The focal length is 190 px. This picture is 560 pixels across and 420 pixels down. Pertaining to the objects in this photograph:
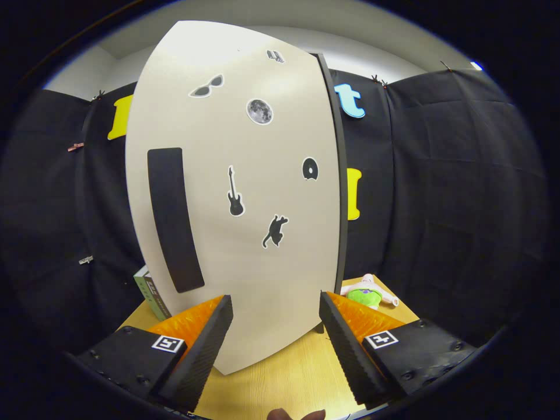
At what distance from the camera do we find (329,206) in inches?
15.14

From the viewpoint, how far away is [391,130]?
43.26 inches

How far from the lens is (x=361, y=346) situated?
2.52 inches

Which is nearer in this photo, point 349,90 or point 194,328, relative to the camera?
point 194,328

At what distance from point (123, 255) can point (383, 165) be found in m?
1.70

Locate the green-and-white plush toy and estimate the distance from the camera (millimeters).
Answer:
(366, 294), 649 millimeters

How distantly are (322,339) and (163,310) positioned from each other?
551 millimetres

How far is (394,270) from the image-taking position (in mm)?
1203

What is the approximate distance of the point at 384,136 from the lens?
1.10 meters

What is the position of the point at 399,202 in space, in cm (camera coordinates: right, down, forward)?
(83.6, -6.7, 115.7)

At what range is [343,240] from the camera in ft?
1.43

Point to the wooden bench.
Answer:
(282, 380)

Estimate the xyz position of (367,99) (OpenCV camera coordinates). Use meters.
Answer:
(0.620, -0.898, 1.025)

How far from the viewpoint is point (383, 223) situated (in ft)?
4.04

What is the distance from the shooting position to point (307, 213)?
1.107 feet

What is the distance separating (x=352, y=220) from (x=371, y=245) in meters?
0.30

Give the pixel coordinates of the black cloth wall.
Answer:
[451, 204]

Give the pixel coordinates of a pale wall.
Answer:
[360,60]

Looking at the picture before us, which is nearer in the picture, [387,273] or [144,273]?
[144,273]

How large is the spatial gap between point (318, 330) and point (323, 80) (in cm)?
81.1

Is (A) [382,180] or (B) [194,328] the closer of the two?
(B) [194,328]

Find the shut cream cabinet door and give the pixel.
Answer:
(240, 192)
